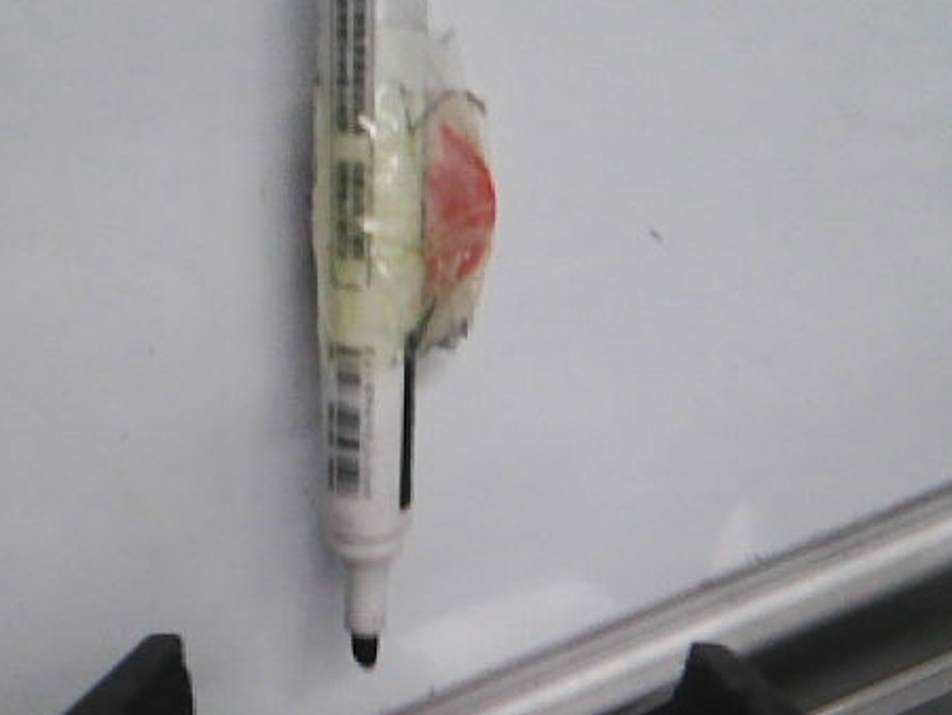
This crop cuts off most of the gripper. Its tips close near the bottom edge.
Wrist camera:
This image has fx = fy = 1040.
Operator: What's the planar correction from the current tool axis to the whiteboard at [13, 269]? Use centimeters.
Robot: left by 6.1; up by 3.8
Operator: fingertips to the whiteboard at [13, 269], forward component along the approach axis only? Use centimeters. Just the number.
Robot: 5.6
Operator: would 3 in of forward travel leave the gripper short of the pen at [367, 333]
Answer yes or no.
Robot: no
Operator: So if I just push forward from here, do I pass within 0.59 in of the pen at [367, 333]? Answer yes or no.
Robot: no
